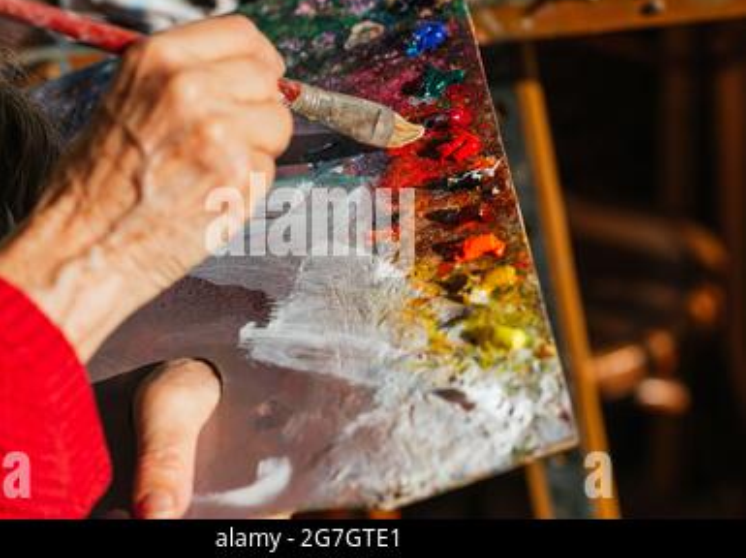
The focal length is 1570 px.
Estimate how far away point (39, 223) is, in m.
0.686
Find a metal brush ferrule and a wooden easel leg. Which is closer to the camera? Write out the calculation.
Metal brush ferrule: pixel (347, 115), depth ≈ 76.6 cm
Wooden easel leg: pixel (559, 281), depth ≈ 101.5 cm
Comparison: 76.6 < 101.5
Closer: metal brush ferrule
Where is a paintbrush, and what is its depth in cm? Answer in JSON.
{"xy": [117, 41], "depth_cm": 69.6}
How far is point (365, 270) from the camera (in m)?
0.735
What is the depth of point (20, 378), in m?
0.655
